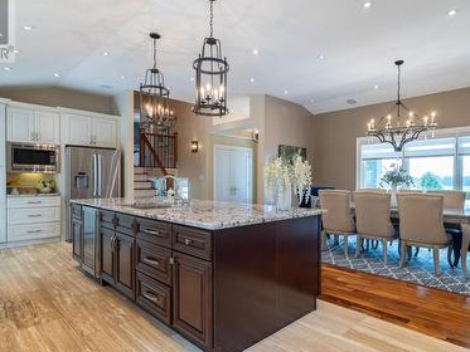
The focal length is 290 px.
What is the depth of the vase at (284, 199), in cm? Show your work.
Edges: (284, 185), (283, 210)
Real size ≈ 22.4 cm
Size in pixels = √((284 − 283)² + (210 − 185)²) = 25 px
Depth = focal length × real size / size in pixels = 290 × 22.4 / 25 = 259.8 cm
